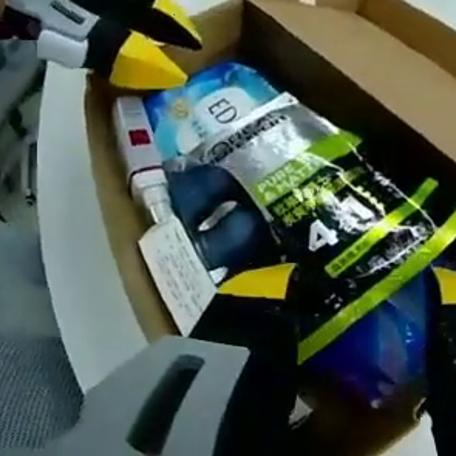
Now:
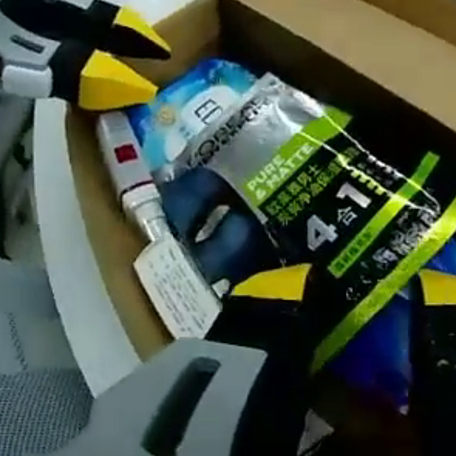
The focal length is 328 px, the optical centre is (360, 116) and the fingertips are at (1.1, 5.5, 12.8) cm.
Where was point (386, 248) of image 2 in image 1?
[381, 256]
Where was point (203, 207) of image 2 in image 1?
[210, 201]
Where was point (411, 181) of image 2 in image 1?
[411, 201]
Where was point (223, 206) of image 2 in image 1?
[231, 201]
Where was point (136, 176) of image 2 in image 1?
[147, 161]
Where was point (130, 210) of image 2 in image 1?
[138, 191]
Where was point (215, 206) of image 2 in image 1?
[223, 201]
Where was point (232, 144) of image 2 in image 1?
[246, 148]
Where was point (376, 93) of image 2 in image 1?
[382, 115]
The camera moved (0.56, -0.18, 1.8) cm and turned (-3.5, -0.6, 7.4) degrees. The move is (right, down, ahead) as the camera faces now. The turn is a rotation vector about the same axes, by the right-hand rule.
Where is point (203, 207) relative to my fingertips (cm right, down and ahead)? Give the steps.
Same point in image 1: (210, 201)
Lens distortion: too large to triangulate
Depth ≈ 15.2 cm
Right of the camera ≈ -8.2 cm
Down from the camera ≈ 4.8 cm
From the fingertips = (right, down, depth) - fingertips = (-8.2, 4.8, 15.2) - (1.1, 5.5, 12.8) = (-9.3, -0.7, 2.4) cm
Between the fingers? no
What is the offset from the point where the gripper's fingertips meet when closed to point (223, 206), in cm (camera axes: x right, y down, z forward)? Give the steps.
Same point in image 1: (231, 201)
Lens distortion: too large to triangulate
Depth ≈ 14.9 cm
Right of the camera ≈ -6.8 cm
Down from the camera ≈ 4.5 cm
From the fingertips = (right, down, depth) - fingertips = (-6.8, 4.5, 14.9) - (1.1, 5.5, 12.8) = (-7.9, -1.0, 2.1) cm
Between the fingers? no
